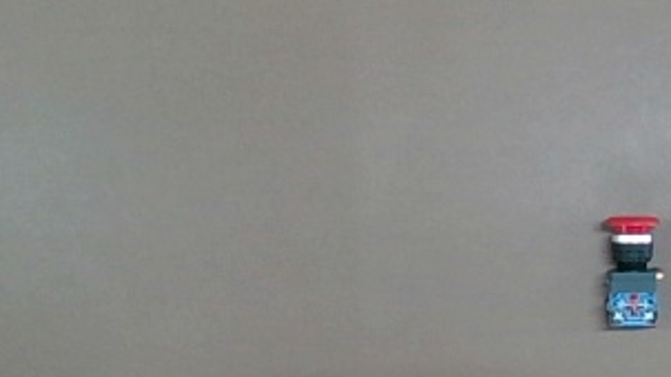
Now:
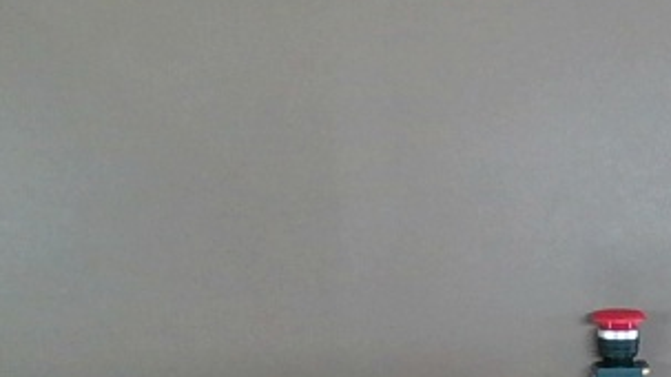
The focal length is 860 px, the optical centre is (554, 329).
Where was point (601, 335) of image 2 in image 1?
[615, 241]
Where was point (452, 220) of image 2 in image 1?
[468, 126]
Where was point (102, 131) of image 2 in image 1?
[123, 38]
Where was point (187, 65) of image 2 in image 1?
out of view
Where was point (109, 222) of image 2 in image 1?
[129, 128]
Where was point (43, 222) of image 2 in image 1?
[64, 128]
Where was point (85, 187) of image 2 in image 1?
[105, 93]
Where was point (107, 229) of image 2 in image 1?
[127, 135]
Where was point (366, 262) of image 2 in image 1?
[383, 168]
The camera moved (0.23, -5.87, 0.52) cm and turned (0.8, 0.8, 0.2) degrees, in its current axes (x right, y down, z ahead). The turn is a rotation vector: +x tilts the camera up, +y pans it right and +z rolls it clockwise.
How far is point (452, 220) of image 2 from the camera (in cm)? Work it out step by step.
Same point in image 1: (468, 126)
Lens distortion: small
With the camera's turn undone = (468, 126) rotated by (-0.8, -0.8, -0.2) degrees = (455, 139)
Shift in y = 139 - 220 = -81 px
Pixels from centre = 139 - 329 = -190 px
Depth = (focal length * move down - pixels from centre * move ahead) / shift = (860 * (-5.87) - (-190) * 0.52) / (-81) = (-5048.2 - (-98.8)) / (-81) = -4949.4 / (-81) = 61.1 cm
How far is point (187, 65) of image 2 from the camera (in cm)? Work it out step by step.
Same point in image 1: out of view, so can't triangulate
Estimated depth ≈ 59.5 cm
